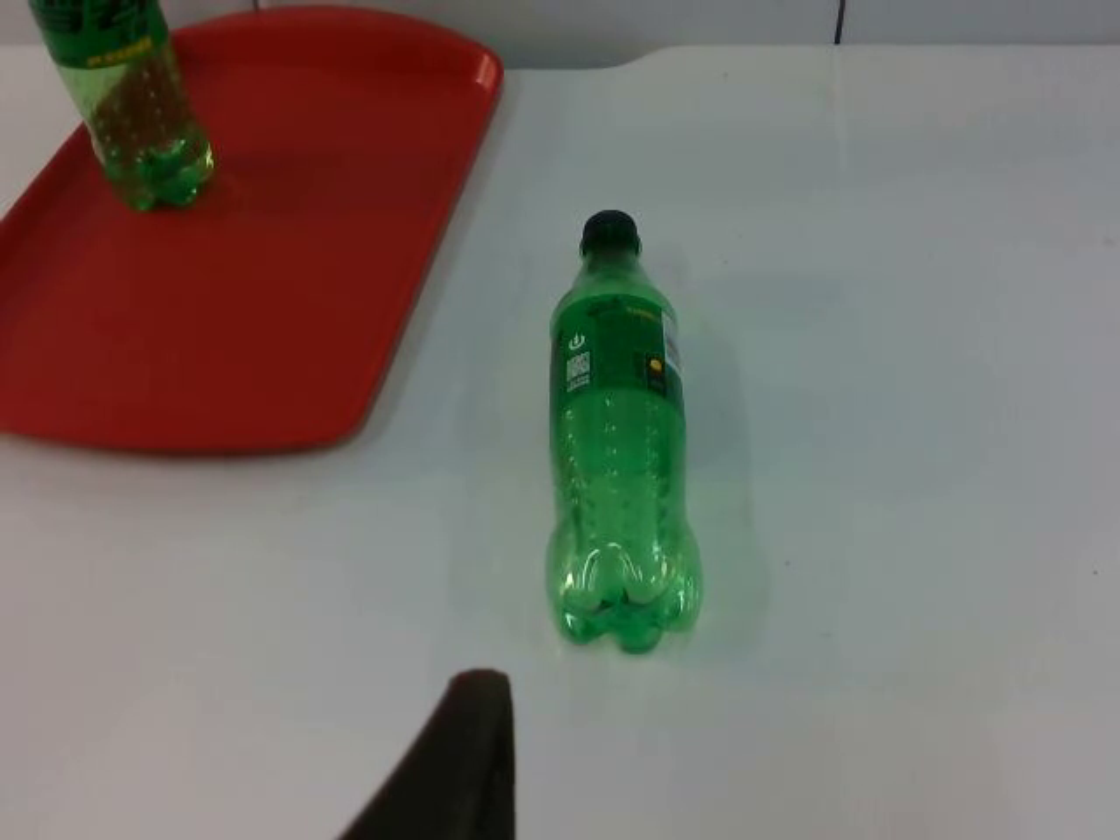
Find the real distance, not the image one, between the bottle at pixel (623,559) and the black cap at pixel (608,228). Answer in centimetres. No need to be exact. 20 cm
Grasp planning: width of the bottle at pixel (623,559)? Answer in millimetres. 57 mm
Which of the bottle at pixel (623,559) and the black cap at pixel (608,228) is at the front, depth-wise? the bottle
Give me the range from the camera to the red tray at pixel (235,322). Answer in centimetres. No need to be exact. 58 cm
